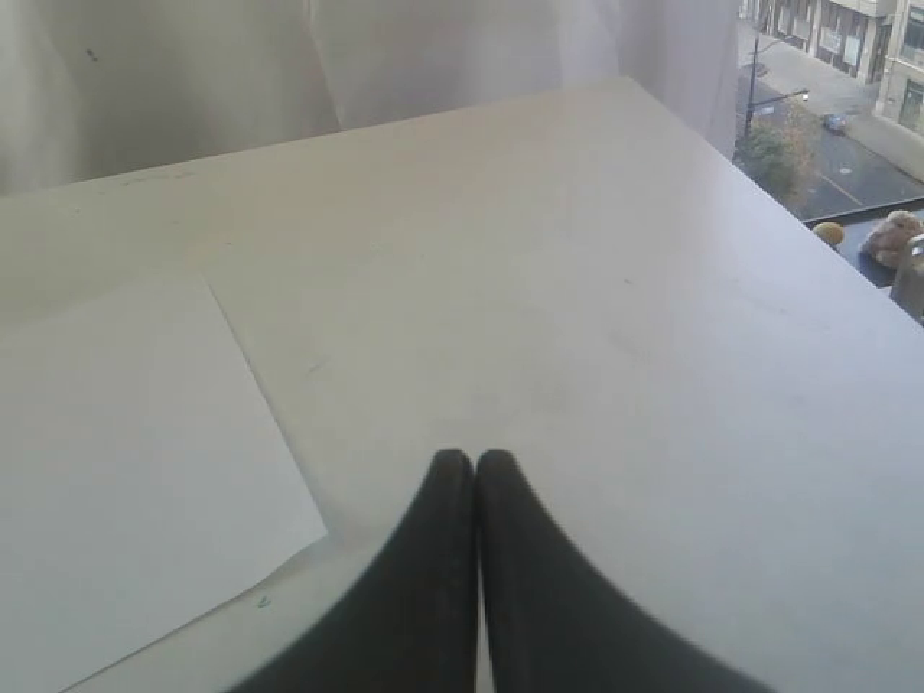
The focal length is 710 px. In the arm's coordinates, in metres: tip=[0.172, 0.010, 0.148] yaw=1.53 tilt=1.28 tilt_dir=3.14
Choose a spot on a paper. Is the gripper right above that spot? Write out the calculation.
Paper: pixel (155, 497)
Spot straight below the gripper: below the image
Gap right in the image ≈ -0.161 m
Gap up in the image ≈ 0.141 m
Image right, in the arm's axes = (cos(yaw), sin(yaw)) = (cos(1.53), sin(1.53)) = (0.041, 0.999)
Image up, in the arm's axes = (-sin(yaw), cos(yaw)) = (-0.999, 0.041)
Move = gap right × image right + gap up × image up = -0.161 × (0.041, 0.999) + 0.141 × (-0.999, 0.041) = (-0.147, -0.155) m
Target = tip + move = (0.172, 0.010) + (-0.147, -0.155) = (0.025, -0.145) m
Distance to move = √((-0.147)² + (-0.155)²) = 0.214 m
Lined up (within 0.02 m)? 0.214 ≥ 0.02, so no
